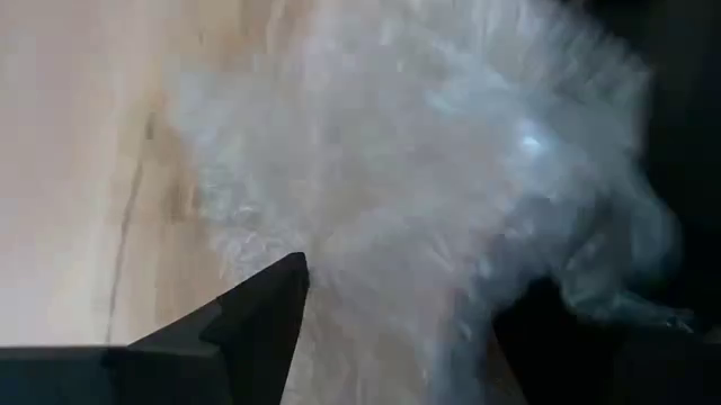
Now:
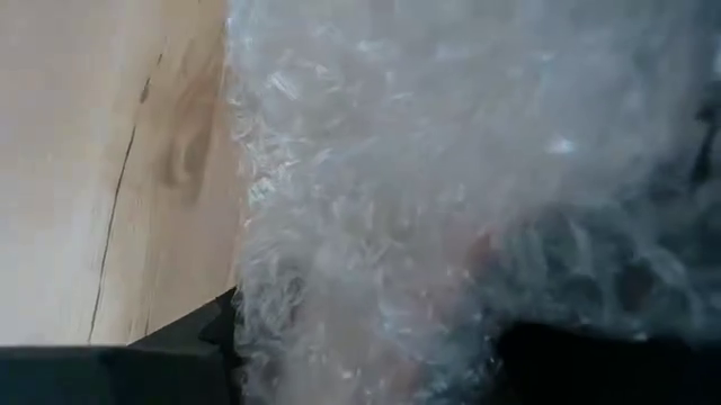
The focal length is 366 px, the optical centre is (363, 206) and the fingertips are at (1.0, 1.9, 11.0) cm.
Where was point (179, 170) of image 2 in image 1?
[187, 205]
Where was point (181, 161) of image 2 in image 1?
[189, 196]
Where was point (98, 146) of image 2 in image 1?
[107, 184]
